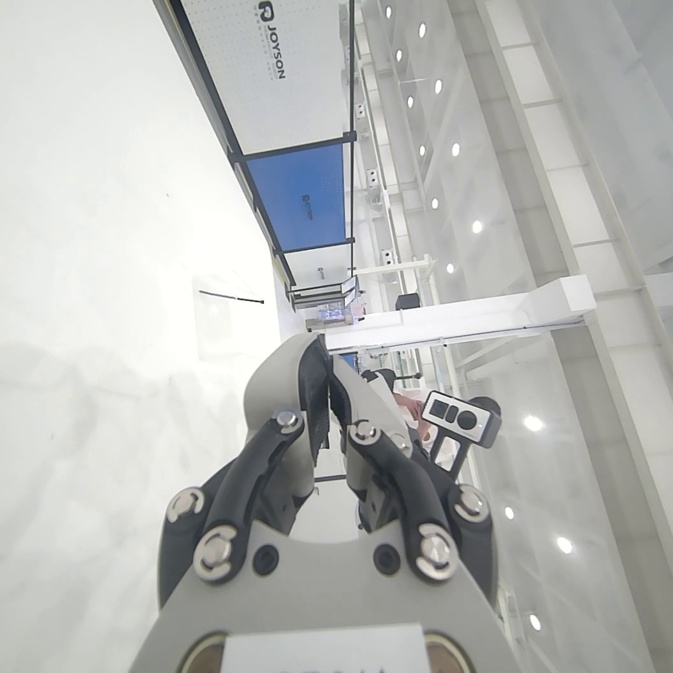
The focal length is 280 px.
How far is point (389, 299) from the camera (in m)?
4.75
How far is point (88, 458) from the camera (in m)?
0.16
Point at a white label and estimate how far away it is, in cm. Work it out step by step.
Location: (369, 648)
Edge pixels: (225, 648), (424, 648)
Size in the image = 424 - 225 = 199 px
Physical size ≈ 3.4 cm
Depth = focal length * physical size / size in the image = 280 * 3.4 / 199 = 4.8 cm
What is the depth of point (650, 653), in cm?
256.0
